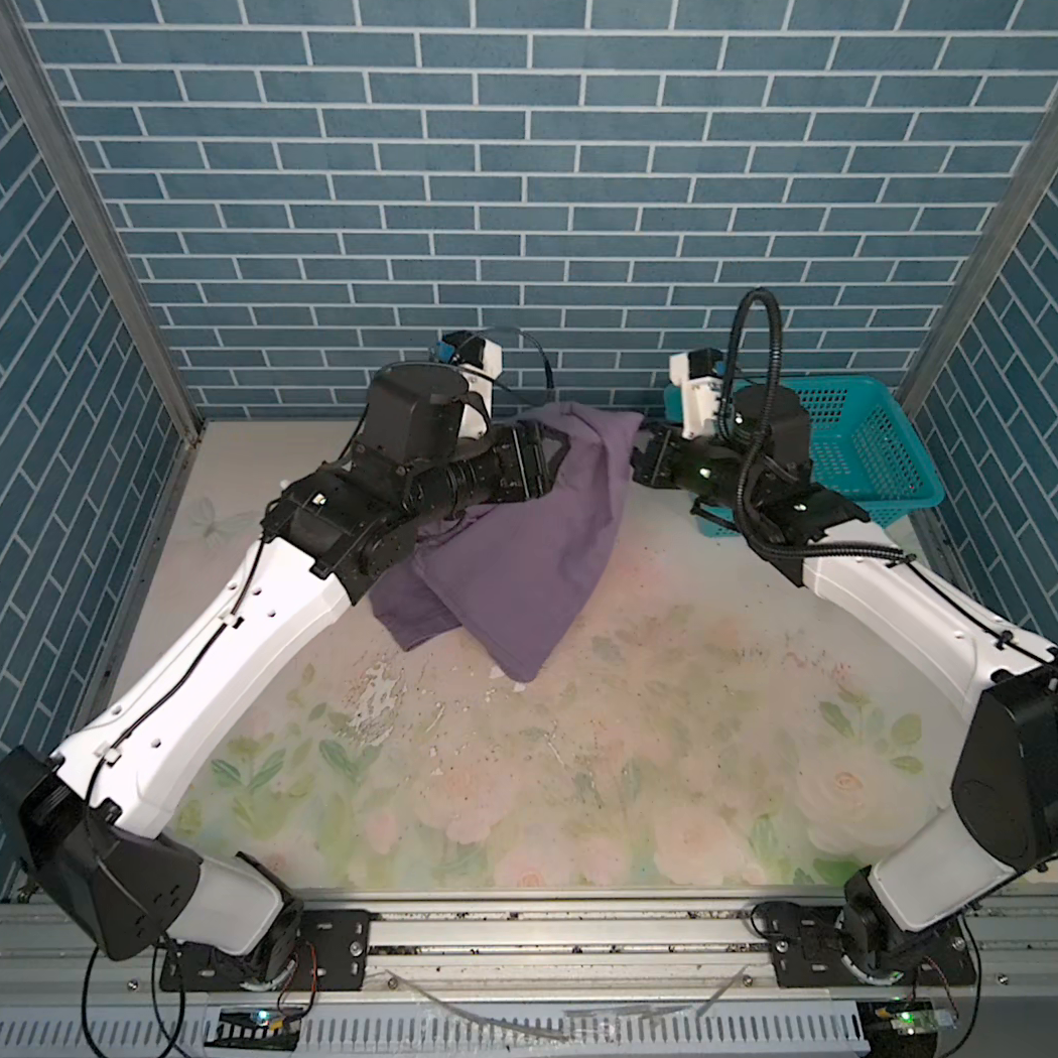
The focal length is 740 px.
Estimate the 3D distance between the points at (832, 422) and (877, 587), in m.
0.718
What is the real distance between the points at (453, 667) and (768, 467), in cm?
50.0
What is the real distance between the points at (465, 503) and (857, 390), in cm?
83.2
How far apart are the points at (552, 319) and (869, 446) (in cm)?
53.2
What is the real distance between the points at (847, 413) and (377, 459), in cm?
91.7
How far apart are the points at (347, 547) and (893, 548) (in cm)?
41.4
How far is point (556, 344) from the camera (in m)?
1.158
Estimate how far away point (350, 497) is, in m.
0.504
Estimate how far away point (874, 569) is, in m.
0.569
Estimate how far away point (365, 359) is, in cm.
117.1
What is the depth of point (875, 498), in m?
1.132
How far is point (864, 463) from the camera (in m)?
1.167
